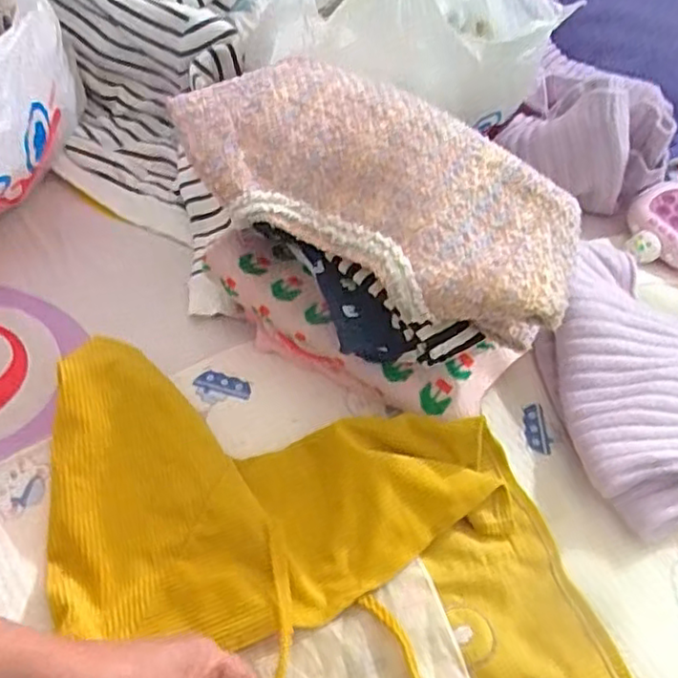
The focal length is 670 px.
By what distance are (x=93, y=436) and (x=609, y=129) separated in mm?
558

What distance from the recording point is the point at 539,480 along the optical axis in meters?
0.545

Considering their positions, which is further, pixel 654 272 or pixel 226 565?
pixel 654 272

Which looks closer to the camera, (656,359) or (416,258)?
(416,258)

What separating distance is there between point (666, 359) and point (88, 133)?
25.84 inches

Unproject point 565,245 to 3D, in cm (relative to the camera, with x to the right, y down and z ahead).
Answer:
(15.7, -6.4, 46.0)

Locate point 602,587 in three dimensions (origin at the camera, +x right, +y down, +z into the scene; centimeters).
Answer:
(19.7, 18.6, 49.9)

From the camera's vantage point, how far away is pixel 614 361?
559 mm

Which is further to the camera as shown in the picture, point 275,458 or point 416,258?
point 275,458

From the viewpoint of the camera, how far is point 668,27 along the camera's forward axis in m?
0.812

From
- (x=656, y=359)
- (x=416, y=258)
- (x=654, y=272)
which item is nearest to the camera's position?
(x=416, y=258)

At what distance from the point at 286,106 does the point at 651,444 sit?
0.382 meters

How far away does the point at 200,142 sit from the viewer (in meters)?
0.505

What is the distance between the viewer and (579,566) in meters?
0.504

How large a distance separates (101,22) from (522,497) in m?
0.649

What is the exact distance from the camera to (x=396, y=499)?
498 millimetres

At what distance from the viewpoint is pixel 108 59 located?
0.769m

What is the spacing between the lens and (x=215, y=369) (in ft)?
1.960

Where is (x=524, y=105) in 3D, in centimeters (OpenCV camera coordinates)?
(19.9, -25.1, 71.5)

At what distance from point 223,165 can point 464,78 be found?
25.1cm

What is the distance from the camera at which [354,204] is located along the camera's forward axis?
0.488 metres

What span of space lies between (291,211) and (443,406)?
7.69 inches

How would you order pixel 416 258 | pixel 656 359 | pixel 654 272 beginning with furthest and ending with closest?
pixel 654 272, pixel 656 359, pixel 416 258
